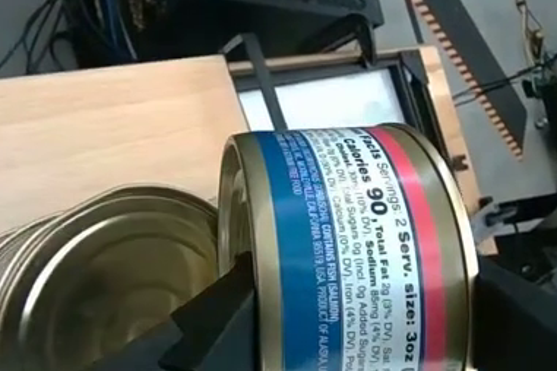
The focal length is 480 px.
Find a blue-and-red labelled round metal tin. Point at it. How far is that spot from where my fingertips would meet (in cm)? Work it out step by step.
Where the fingertips would meet: pixel (369, 286), depth: about 11.0 cm
Blue-and-red labelled round metal tin: pixel (342, 206), depth: about 9.6 cm
Ahead = object depth - fingertip depth = 9.6 - 11.0 = -1.4 cm
Right of the fingertips: about -0.7 cm
Down from the fingertips: about -1.8 cm
Total distance = sqrt(ahead^2 + right^2 + down^2) = sqrt((-1.4)^2 + (-0.7)^2 + (-1.8)^2) = 2.4 cm
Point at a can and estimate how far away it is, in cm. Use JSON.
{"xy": [89, 273], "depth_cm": 13.0}
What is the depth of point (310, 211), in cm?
9.4
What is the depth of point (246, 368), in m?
0.079
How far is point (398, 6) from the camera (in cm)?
250.3
